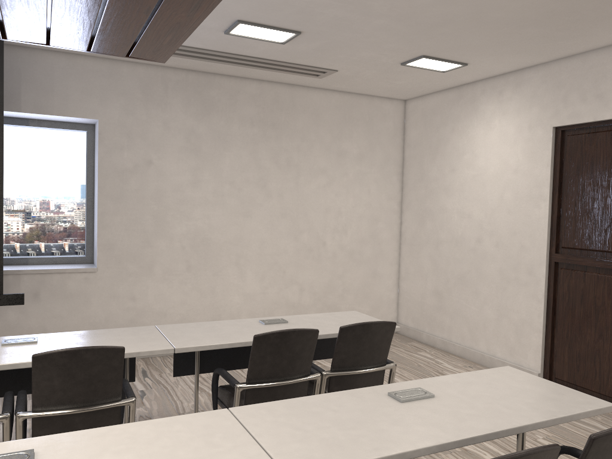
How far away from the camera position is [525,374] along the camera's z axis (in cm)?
260

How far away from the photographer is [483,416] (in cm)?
205

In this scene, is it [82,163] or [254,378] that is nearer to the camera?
[254,378]

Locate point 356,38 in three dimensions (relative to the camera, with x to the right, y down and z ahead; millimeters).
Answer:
(405, -1533, 4249)

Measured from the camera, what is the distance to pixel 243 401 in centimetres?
291

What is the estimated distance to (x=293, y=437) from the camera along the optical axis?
5.96ft

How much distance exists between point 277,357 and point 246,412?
2.46ft

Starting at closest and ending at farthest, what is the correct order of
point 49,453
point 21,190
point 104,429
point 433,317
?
point 49,453
point 104,429
point 21,190
point 433,317

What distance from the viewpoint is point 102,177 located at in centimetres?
510

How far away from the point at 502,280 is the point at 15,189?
4.84 metres

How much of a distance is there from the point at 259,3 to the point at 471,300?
3.67 metres

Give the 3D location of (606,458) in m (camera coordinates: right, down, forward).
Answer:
(0.93, 0.71, 1.64)

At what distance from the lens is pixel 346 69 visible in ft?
17.1

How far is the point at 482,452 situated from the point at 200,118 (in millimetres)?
3996

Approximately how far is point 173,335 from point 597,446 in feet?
7.49

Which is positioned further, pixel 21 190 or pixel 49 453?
pixel 21 190

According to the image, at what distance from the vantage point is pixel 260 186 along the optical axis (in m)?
5.83

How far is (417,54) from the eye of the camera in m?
4.65

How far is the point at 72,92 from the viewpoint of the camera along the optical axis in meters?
4.94

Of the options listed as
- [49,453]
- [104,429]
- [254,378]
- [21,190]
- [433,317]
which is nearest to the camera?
[49,453]

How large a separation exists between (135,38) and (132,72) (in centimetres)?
245

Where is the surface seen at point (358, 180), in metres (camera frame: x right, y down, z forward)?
(0.64, -0.60, 6.39)

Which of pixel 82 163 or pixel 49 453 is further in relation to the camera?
pixel 82 163
